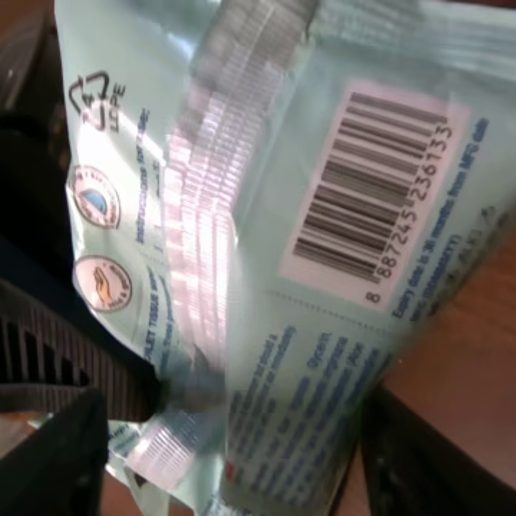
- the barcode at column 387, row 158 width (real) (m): 0.018
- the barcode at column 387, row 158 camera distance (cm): 7.0
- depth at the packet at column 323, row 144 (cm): 7.2
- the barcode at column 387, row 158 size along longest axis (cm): 3.3
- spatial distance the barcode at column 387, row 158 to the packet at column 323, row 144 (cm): 1.0
